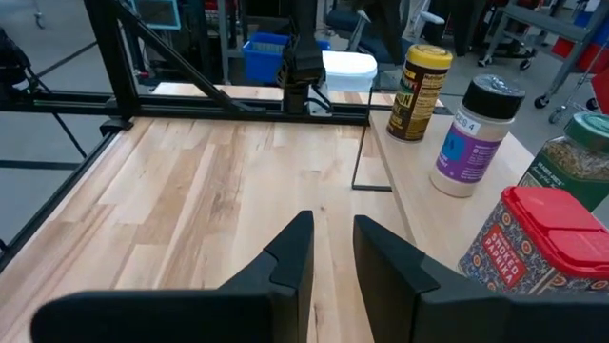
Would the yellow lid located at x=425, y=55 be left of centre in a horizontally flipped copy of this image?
yes
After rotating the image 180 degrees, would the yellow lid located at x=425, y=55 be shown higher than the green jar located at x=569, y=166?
no
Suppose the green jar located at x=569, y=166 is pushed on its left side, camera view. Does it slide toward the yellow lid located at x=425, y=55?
no
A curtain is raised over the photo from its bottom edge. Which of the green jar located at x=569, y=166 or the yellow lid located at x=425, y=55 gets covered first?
the green jar
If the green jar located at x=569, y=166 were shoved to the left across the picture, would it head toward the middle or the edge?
the middle
